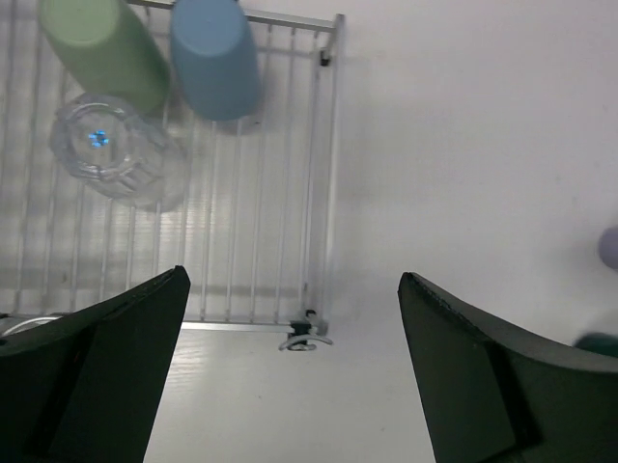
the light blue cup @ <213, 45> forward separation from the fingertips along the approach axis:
19 cm
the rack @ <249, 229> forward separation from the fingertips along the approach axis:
19 cm
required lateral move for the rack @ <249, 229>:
left
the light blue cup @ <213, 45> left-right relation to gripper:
left
